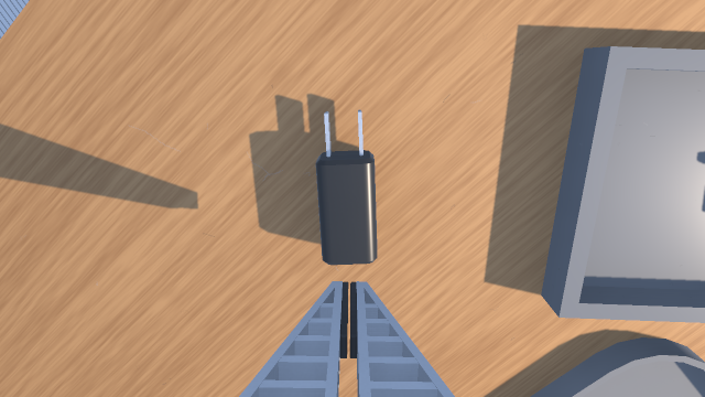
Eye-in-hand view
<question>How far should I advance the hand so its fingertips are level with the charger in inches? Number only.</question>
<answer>1.0</answer>
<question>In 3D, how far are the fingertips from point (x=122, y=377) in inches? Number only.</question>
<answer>5.6</answer>
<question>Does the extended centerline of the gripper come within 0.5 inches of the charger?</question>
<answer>Nope.</answer>
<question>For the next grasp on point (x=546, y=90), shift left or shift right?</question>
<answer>right</answer>
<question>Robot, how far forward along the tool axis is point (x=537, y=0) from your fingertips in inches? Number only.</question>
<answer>1.7</answer>
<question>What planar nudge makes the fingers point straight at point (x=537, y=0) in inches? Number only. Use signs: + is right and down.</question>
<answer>+2.8, -3.9</answer>
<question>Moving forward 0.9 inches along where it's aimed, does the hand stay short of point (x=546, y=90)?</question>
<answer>Yep.</answer>
